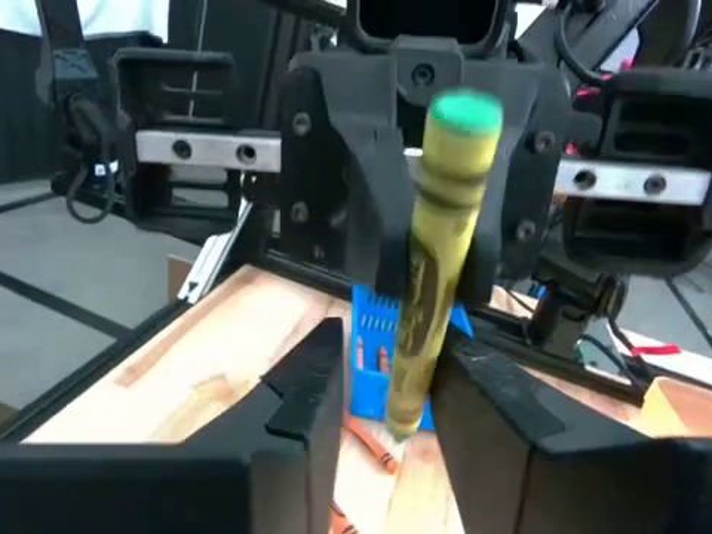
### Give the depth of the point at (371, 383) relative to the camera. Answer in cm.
Around 37 cm.

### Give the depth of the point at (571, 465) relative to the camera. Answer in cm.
Around 5 cm.

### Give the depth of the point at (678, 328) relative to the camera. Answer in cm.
Around 284 cm.

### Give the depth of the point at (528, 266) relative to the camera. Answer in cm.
Around 14 cm.

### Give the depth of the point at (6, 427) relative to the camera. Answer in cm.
Around 31 cm.

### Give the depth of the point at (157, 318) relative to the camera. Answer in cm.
Around 45 cm.

